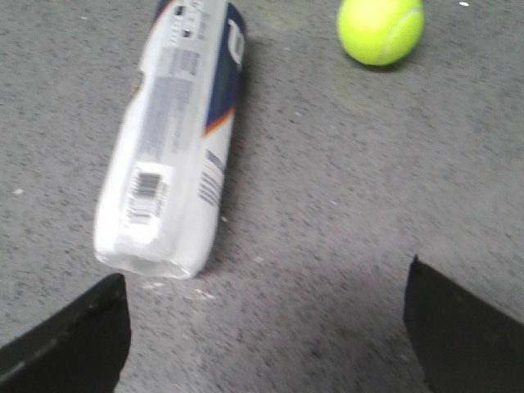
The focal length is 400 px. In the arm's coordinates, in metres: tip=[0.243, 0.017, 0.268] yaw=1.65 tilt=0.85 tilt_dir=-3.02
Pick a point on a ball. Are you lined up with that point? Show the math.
Ball: pixel (379, 30)
Going straight down, the gripper lands at: (284, 354)
Offset right in the picture ≈ 0.084 m
Offset up in the picture ≈ 0.223 m
Picture right, in the arm's axes = (cos(yaw), sin(yaw)) = (cos(1.65), sin(1.65)) = (-0.079, 0.997)
Picture up, in the arm's axes = (-sin(yaw), cos(yaw)) = (-0.997, -0.079)
Move = offset right × picture right + offset up × picture up = 0.084 × (-0.079, 0.997) + 0.223 × (-0.997, -0.079) = (-0.229, 0.066) m
New position = tip + move = (0.243, 0.017) + (-0.229, 0.066) = (0.014, 0.083) m
Distance to move = √((-0.229)² + 0.066²) = 0.238 m
Lined up (within 0.02 m)? 0.238 ≥ 0.02, so no
